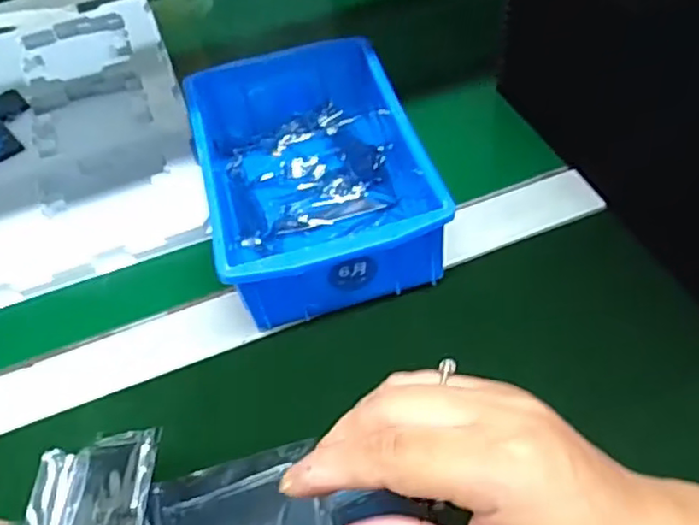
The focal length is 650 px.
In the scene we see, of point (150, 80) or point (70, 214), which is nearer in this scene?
point (70, 214)

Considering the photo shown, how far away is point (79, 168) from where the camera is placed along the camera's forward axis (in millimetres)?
517

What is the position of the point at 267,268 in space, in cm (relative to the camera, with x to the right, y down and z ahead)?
(-4.3, 0.4, 35.1)

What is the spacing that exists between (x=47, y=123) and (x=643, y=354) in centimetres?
48.7

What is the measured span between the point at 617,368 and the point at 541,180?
0.142 meters

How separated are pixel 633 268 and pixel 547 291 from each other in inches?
2.25

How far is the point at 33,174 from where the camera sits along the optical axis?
51.3cm

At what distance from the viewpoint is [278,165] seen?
488mm

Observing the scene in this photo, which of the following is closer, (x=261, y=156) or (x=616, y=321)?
(x=616, y=321)

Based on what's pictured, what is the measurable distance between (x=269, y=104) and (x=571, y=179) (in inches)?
8.95

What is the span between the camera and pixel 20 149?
1.724 ft

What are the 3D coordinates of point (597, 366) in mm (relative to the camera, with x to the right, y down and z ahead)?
(160, 67, 406)

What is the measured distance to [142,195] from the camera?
490 millimetres

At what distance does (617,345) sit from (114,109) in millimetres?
435

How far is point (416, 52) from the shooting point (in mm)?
622

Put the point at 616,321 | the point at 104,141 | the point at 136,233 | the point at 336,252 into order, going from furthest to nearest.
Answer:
1. the point at 104,141
2. the point at 136,233
3. the point at 616,321
4. the point at 336,252

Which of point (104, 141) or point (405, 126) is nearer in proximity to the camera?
point (405, 126)

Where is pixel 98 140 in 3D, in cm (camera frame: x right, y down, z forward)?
(-19.4, -9.4, 53.9)

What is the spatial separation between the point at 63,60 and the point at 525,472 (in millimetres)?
588

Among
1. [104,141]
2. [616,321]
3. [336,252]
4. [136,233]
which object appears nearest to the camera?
[336,252]

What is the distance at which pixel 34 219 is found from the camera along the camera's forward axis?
484mm

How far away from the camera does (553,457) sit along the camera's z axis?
0.186 meters

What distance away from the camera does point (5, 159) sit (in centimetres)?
52.2
